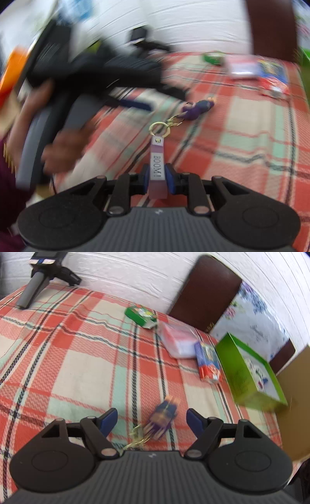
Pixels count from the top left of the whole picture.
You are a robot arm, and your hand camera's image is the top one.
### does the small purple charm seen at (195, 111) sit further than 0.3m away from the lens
No

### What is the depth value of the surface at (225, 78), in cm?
Depth: 26.9cm.

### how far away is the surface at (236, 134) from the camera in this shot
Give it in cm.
Maybe 16.9cm.

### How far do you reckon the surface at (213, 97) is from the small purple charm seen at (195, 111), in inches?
approx 2.5in

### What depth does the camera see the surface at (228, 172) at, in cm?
13.8cm, roughly.

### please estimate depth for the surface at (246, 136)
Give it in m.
Approximately 0.159m.

